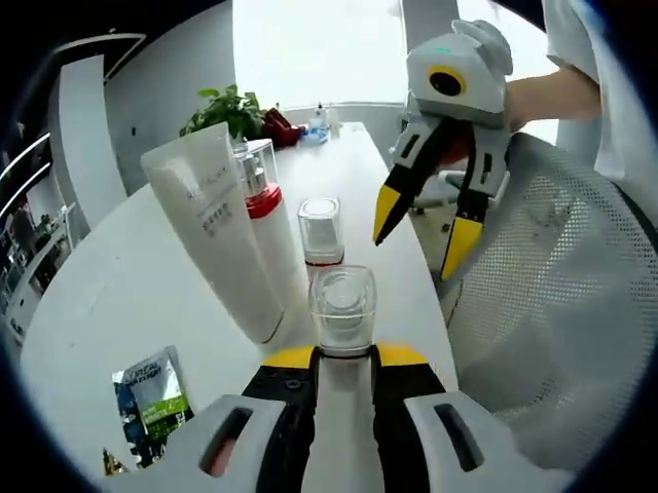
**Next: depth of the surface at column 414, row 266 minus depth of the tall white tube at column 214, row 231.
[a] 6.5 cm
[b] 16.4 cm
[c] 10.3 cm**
b

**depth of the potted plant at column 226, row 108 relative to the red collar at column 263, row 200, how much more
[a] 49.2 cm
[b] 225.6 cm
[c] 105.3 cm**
a

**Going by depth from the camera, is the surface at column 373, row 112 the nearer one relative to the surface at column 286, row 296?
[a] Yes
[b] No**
b

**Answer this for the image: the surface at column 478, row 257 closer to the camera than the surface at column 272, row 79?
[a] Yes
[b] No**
a

